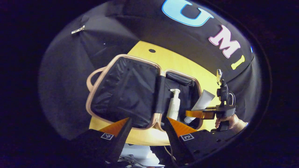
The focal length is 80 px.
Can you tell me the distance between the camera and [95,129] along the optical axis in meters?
0.171

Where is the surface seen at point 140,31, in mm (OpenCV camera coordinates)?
(-65, -443, 410)

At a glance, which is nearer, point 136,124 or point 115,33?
point 136,124

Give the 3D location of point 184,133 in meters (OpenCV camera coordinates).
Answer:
(0.046, 0.071, 0.070)

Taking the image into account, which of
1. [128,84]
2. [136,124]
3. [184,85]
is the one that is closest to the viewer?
[136,124]

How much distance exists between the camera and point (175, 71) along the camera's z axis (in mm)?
351

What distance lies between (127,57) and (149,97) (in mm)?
236

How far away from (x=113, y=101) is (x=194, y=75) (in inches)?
22.32

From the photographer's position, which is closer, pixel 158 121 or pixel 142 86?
pixel 158 121

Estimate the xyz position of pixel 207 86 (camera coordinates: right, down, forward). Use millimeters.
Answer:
(502, 7, 501)

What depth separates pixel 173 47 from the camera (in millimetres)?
484

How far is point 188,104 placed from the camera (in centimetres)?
32.9

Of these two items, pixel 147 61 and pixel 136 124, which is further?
pixel 147 61

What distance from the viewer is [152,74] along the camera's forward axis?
32.8cm

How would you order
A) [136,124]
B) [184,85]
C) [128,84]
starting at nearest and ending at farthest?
[136,124] → [128,84] → [184,85]

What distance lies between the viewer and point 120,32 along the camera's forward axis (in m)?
0.401

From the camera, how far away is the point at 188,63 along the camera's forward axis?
553mm

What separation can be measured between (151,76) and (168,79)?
0.105 metres

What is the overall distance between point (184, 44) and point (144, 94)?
0.486 metres

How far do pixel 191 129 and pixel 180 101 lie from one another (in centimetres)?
27.0

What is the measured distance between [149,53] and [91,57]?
0.439 metres

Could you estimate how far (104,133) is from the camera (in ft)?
0.199

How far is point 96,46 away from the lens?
0.371 meters
